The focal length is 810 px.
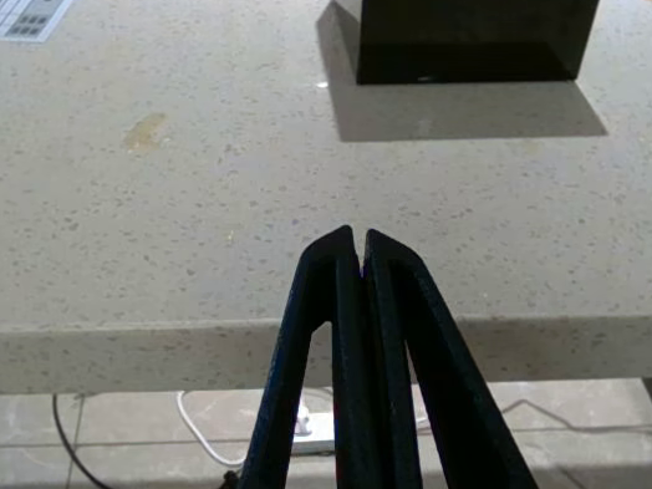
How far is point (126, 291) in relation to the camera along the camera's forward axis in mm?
340

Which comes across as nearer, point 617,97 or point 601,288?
point 601,288

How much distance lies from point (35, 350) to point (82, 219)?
0.252 feet

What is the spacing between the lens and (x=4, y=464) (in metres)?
1.309

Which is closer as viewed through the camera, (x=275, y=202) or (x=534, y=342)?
(x=534, y=342)

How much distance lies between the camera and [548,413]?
1420 millimetres

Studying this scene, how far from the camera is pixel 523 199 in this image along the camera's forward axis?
0.407 m

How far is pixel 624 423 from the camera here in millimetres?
1409

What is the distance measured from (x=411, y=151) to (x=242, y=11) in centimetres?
20.2

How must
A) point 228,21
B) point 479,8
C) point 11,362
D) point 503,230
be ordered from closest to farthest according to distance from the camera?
point 11,362
point 503,230
point 479,8
point 228,21

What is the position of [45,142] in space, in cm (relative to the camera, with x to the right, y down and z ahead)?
(-15.3, -5.5, 43.0)

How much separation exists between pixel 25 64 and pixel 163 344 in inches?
10.21

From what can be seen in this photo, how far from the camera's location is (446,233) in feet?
1.260

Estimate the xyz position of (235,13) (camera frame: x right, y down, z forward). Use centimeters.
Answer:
(-6.4, -16.1, 56.4)

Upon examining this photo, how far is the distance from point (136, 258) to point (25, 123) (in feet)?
0.458

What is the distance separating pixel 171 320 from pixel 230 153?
129mm

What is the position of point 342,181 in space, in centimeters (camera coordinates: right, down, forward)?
(0.8, -3.2, 41.5)

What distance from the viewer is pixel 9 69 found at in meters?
0.493

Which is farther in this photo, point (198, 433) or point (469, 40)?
point (198, 433)

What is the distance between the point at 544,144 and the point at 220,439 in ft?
3.418

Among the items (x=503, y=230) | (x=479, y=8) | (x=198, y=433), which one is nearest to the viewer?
(x=503, y=230)

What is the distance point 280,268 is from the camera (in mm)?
358

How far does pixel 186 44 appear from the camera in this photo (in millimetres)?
526
